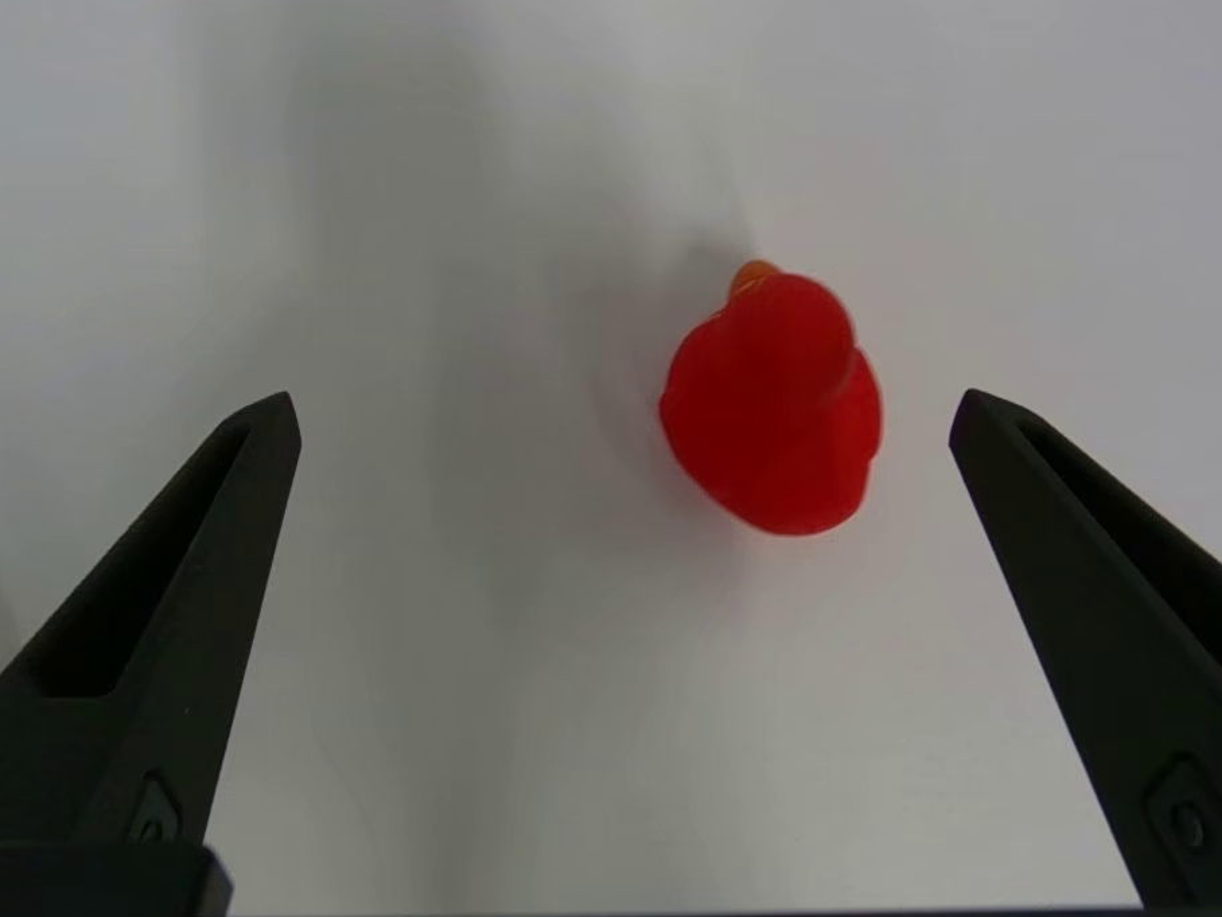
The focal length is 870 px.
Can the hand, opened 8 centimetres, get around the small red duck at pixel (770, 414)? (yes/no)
yes
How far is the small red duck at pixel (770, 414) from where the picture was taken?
The depth is 16.3 centimetres.
